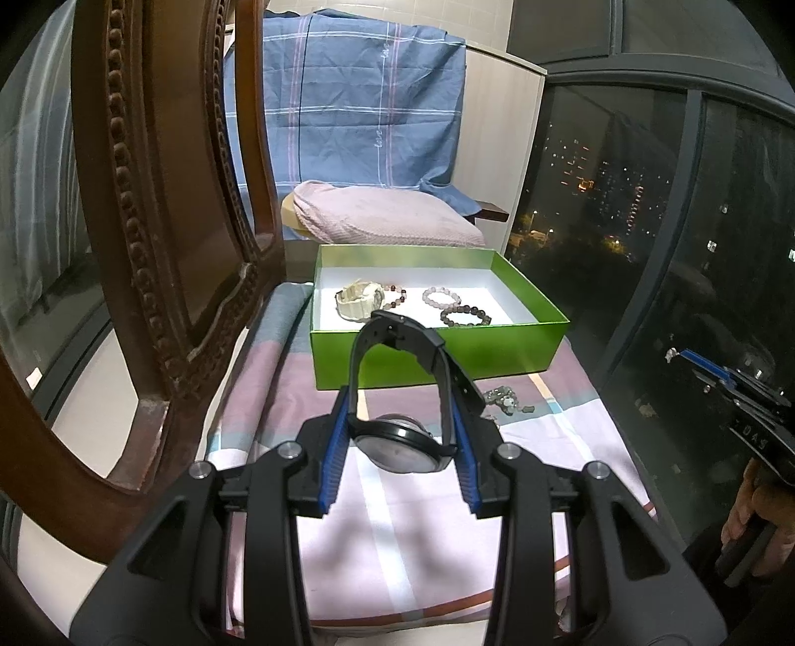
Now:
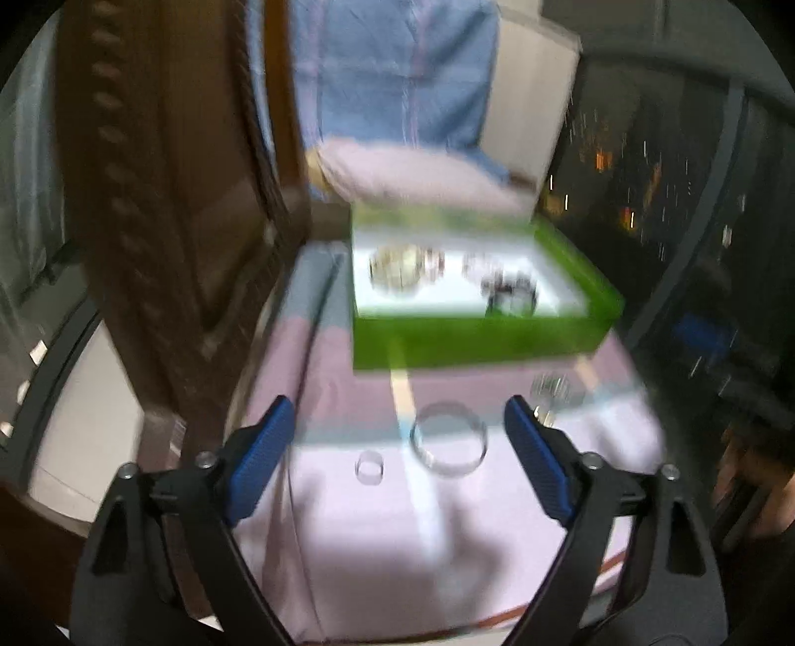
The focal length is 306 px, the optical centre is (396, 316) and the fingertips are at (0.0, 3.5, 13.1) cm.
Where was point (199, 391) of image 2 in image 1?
[185, 387]
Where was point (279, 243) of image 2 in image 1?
[253, 278]
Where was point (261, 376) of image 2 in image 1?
[236, 389]
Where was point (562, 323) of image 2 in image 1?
[512, 340]
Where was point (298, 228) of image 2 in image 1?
[272, 266]
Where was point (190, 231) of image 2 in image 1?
[179, 265]
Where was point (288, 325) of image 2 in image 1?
[261, 348]
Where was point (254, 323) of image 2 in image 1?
[231, 346]
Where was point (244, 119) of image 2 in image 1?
[219, 168]
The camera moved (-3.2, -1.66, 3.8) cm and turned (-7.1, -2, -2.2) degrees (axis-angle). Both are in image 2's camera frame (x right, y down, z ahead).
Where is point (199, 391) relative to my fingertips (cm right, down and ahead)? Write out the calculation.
In image 1: (185, 387)
Lens distortion: large, but it has little effect on this depth
Without the rotation = (185, 387) rotated by (7.1, 2, 2.2) degrees = (202, 339)
Shift in y = 339 - 391 = -52 px
Pixels from centre = 339 - 316 = 23 px
Depth = (focal length · move down - pixels from centre · move ahead) / shift = (306 · (-1.66) - 23 · 3.8) / (-52) = (-507.96 - 87.4) / (-52) = -595.36 / (-52) = 11.4 cm
Right of the camera ≈ -8.9 cm
Down from the camera ≈ 3.4 cm
From the fingertips = (right, down, depth) - fingertips = (-8.9, 3.4, 11.4) - (0.0, 3.5, 13.1) = (-8.9, -0.1, -1.7) cm
Is that point where the fingertips would close? no
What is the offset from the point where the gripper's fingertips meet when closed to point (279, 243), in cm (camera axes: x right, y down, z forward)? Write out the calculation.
In image 1: (253, 278)
Lens distortion: too large to triangulate
Depth by eye ≈ 25.0 cm
Right of the camera ≈ -10.3 cm
Down from the camera ≈ -6.4 cm
From the fingertips = (right, down, depth) - fingertips = (-10.3, -6.4, 25.0) - (0.0, 3.5, 13.1) = (-10.3, -9.9, 11.9) cm
Is that point where the fingertips would close? no
